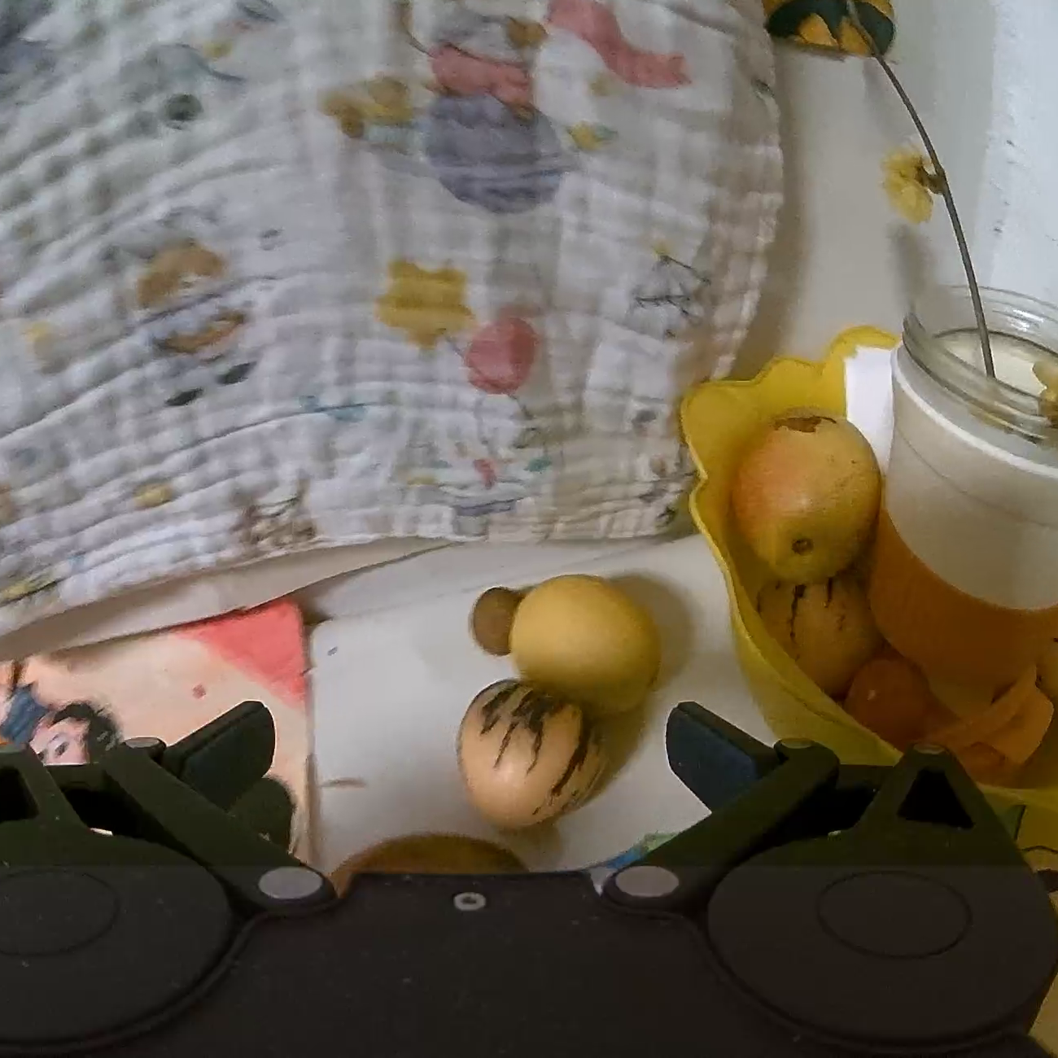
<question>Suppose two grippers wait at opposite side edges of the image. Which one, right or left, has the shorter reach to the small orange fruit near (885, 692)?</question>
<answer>right</answer>
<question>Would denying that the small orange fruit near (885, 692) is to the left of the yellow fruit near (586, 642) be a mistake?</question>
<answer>no</answer>
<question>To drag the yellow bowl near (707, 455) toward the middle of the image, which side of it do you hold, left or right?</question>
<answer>left</answer>
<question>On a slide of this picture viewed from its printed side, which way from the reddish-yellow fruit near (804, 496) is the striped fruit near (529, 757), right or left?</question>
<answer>left</answer>
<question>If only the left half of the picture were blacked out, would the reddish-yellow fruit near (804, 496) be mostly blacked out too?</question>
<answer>no</answer>
